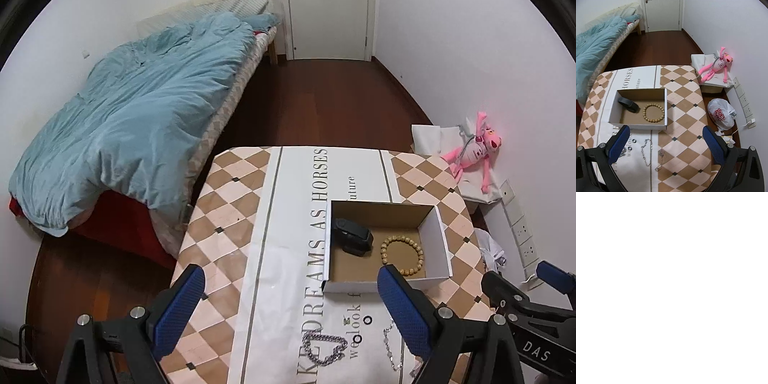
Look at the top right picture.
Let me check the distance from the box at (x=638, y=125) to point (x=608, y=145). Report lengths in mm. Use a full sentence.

The straight-line distance between the box at (x=638, y=125) and point (x=608, y=145) is 171 millimetres.

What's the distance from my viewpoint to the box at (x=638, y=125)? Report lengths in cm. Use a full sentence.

From the viewpoint of this photo, the box at (x=638, y=125) is 22.4 centimetres away.

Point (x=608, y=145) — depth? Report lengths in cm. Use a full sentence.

In camera coordinates, point (x=608, y=145) has a depth of 6.0 centimetres.

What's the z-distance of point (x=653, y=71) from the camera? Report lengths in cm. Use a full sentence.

The camera sees point (x=653, y=71) at a depth of 42.2 centimetres.

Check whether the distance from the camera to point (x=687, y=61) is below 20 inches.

no

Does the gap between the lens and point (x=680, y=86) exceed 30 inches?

no

